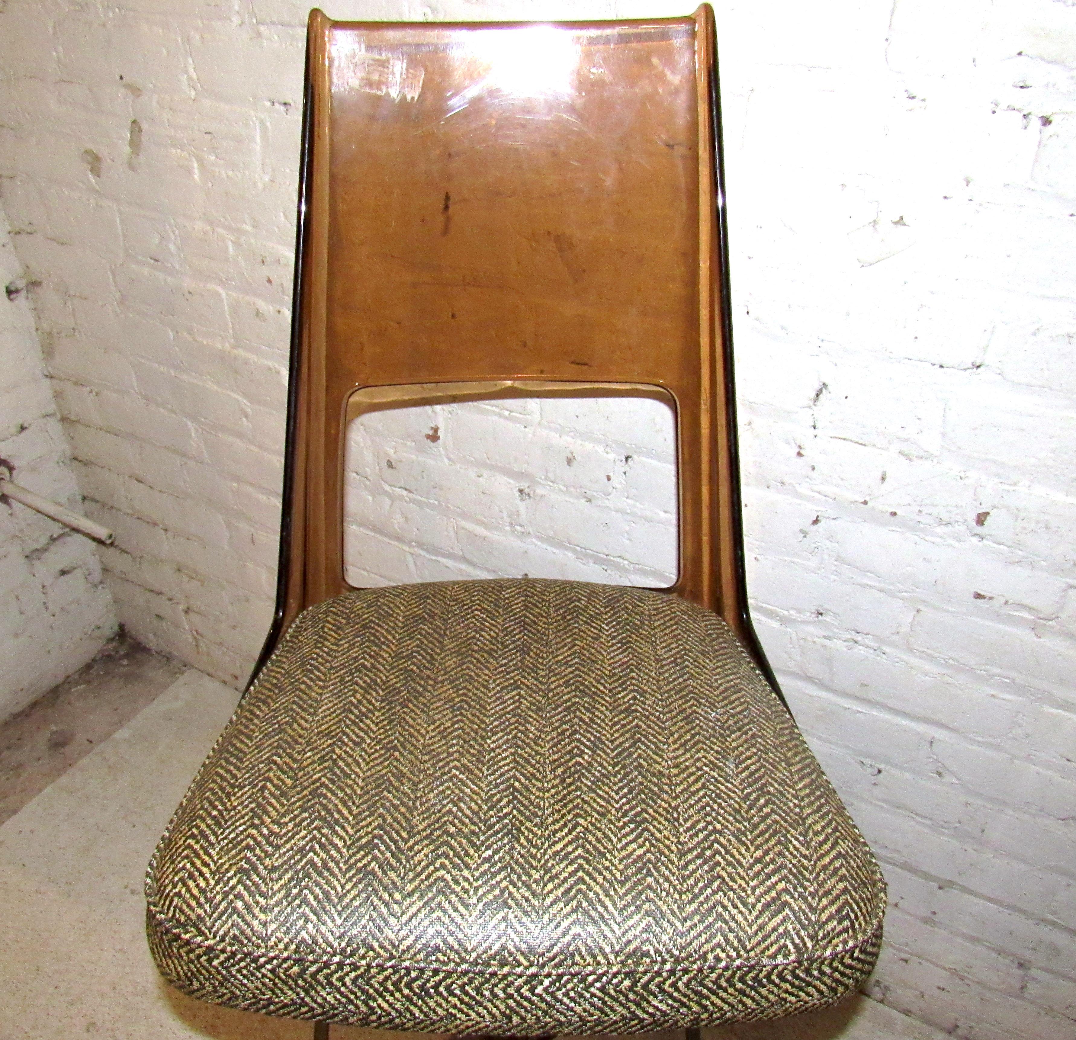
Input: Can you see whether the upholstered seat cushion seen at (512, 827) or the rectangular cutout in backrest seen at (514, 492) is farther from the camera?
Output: rectangular cutout in backrest
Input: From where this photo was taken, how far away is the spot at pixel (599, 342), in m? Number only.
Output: 1.09
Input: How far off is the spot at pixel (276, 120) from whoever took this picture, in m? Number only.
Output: 1.28
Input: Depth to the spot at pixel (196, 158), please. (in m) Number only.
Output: 1.34
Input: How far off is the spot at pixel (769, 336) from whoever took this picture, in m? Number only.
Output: 1.17
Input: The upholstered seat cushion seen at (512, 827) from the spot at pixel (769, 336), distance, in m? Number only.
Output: 0.46
